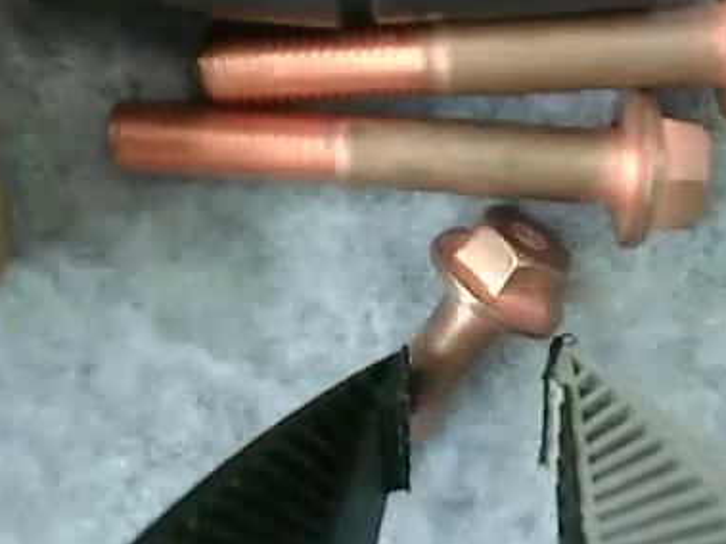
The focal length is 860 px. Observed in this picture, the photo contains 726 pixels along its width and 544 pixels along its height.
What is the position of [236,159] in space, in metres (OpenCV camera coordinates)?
(-0.016, -0.014, 0.112)

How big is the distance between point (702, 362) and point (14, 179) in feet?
0.338

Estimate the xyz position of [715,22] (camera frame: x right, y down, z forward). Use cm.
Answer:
(4.2, -3.0, 9.8)

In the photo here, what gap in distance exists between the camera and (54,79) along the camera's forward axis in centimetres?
11.5

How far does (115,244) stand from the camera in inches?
4.91

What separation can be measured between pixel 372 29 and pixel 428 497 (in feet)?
0.256

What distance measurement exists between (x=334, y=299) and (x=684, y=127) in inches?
2.16

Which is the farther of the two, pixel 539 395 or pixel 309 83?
pixel 539 395

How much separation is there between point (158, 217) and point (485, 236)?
0.045 meters

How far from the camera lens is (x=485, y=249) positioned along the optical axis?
114mm

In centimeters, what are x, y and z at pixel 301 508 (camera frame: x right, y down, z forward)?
(-0.7, 2.7, 10.0)

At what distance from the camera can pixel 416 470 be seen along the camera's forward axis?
14.1 cm

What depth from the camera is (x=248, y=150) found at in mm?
111

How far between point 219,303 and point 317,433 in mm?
27

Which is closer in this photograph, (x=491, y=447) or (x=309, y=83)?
(x=309, y=83)

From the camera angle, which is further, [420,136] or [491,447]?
[491,447]

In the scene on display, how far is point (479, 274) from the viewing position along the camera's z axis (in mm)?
114

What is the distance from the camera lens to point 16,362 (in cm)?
13.4

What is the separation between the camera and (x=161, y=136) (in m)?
0.112

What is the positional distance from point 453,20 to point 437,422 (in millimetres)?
64

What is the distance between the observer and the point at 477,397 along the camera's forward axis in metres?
0.135
